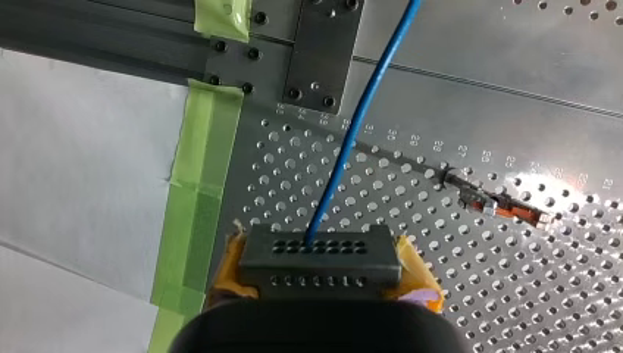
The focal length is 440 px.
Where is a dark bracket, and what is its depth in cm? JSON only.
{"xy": [329, 18], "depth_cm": 37.0}
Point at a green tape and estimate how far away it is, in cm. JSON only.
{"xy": [221, 15], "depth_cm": 38.0}
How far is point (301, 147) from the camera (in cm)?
39.1
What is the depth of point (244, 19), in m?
0.380
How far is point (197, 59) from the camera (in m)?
0.396
